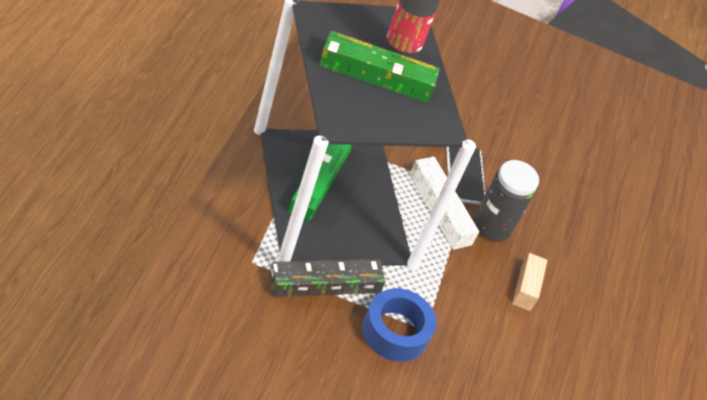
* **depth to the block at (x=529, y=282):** 1.9 m
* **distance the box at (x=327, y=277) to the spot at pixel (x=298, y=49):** 0.6 m
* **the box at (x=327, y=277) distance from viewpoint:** 1.8 m
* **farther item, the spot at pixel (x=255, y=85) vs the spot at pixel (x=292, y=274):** The spot at pixel (x=255, y=85)
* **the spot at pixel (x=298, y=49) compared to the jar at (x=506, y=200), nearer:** The jar at (x=506, y=200)
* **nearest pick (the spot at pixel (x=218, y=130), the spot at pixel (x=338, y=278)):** The spot at pixel (x=338, y=278)
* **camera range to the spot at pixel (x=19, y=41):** 3.1 m
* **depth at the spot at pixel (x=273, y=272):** 1.8 m
